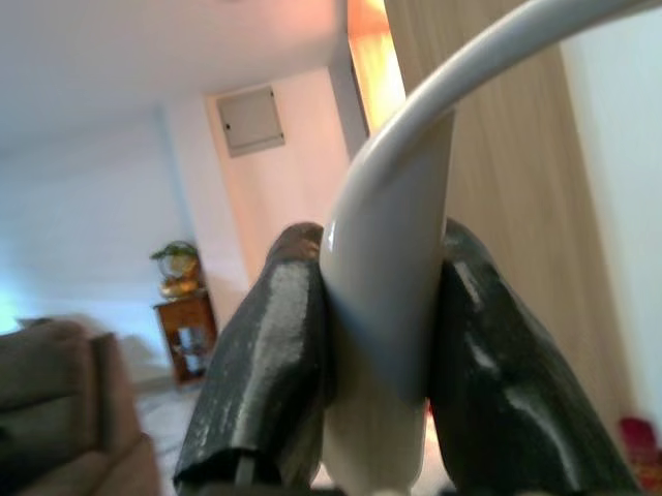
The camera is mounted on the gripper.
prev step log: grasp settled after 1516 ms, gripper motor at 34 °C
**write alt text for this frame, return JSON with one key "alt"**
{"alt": "Black gripper fingers around a pale curved object, with a blurry living room behind"}

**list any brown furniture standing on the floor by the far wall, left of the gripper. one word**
Cabinet

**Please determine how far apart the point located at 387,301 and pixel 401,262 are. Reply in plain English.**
Close to 0.7 centimeters.

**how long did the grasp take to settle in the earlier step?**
1516 ms

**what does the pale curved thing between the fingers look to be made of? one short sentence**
It looks like smooth plastic.

